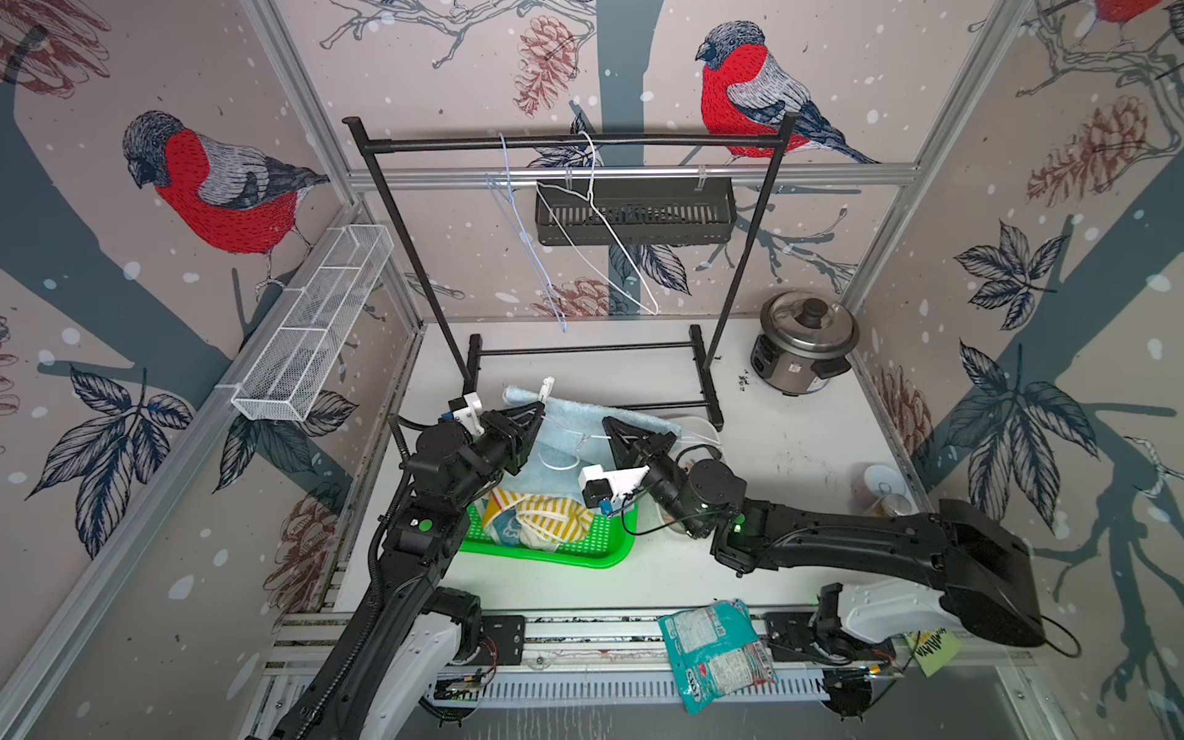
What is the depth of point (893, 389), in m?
1.059
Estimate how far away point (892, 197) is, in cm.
99.6
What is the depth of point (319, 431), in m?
0.895
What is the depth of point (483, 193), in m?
0.896
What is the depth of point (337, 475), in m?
0.951
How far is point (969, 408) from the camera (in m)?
0.818
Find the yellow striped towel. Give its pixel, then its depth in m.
(554, 520), 0.821 m
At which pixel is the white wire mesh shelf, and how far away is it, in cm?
(282, 380), 71.7 cm
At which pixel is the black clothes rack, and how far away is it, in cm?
(568, 129), 91.2 cm
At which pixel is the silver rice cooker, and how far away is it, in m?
(807, 337), 0.948 m
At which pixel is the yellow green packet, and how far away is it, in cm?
(933, 650), 73.0 cm
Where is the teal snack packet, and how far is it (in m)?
(716, 652), 0.708 m
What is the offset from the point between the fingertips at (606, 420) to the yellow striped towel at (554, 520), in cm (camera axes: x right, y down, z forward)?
-9.5, 20.2, 13.4
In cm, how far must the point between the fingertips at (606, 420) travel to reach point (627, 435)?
3.8
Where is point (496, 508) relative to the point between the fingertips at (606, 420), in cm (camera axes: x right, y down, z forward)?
-19.9, 17.7, 12.7
